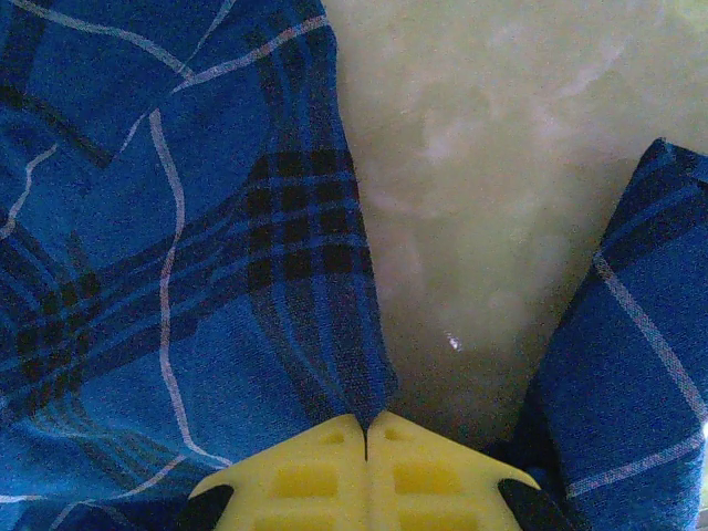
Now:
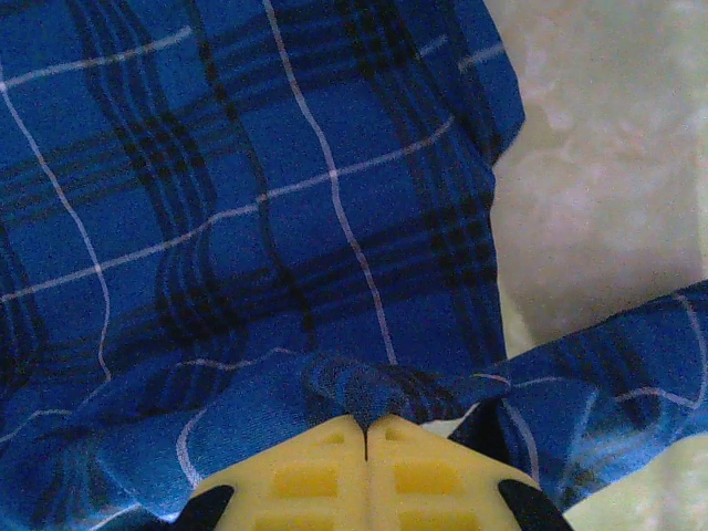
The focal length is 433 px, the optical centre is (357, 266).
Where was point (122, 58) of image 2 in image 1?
out of view
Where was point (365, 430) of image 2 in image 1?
on the gripper
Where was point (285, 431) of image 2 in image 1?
moved
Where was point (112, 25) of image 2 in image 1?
out of view
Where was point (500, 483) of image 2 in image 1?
on the gripper
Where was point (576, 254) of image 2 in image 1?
[411, 28]
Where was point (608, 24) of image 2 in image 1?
out of view
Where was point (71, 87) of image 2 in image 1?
out of view
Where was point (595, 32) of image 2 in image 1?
out of view
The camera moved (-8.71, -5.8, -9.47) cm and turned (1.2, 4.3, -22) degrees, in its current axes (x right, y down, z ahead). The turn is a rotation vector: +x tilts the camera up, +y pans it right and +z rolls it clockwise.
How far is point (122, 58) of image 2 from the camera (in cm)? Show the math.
Match in image 1: out of view, so can't triangulate
Estimated depth: about 22.4 cm
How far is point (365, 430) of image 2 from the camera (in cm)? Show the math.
Match in image 1: it moves with the camera, so can't triangulate
Estimated depth: about 8.0 cm
